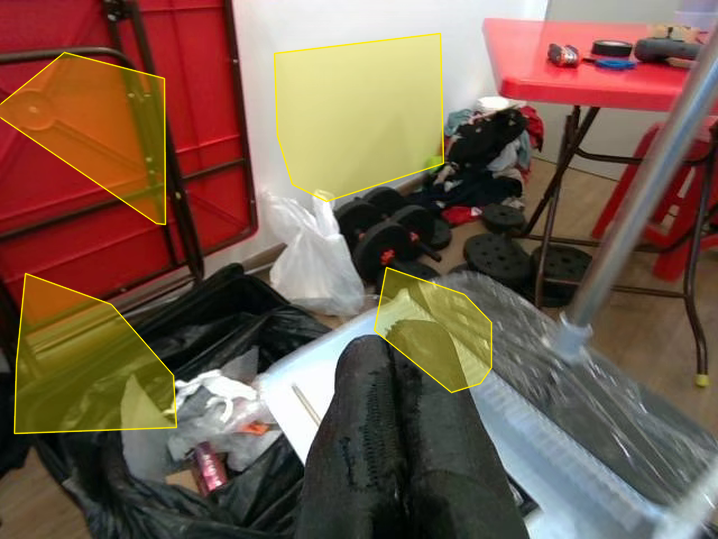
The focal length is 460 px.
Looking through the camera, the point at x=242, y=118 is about 44.3 inches away.
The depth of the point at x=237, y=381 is 33.6 inches.
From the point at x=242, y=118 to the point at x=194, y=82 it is 5.7 inches.
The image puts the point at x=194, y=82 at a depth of 39.7 inches.
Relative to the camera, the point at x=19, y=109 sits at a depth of 31.3 inches.
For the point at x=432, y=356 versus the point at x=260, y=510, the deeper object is the point at x=260, y=510.
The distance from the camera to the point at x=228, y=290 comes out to 37.4 inches.
